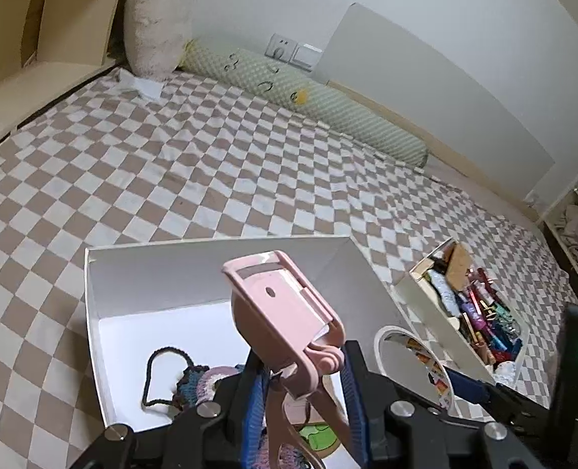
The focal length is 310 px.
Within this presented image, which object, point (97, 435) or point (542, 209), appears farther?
point (542, 209)

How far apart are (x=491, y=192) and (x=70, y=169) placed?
150.0cm

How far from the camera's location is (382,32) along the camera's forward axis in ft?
2.705

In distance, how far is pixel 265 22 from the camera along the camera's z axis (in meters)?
0.828

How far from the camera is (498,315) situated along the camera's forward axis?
532mm

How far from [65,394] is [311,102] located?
3.009 ft

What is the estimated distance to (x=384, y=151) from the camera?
3.097ft

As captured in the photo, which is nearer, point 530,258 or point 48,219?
point 48,219

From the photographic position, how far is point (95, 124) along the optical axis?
48.2cm

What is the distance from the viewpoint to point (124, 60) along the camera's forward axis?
0.682 meters

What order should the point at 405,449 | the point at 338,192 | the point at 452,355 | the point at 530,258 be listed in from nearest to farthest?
the point at 405,449
the point at 452,355
the point at 338,192
the point at 530,258

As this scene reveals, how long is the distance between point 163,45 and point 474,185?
1.221m

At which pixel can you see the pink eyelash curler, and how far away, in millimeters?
(278,310), 101 millimeters

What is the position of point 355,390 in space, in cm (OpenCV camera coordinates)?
(2.0, 4.6, 8.2)

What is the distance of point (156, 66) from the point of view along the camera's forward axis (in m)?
0.653

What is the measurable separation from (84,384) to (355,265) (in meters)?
0.338

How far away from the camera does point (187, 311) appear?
1.118 ft

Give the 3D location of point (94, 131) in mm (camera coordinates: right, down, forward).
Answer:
(-354, -199, 466)
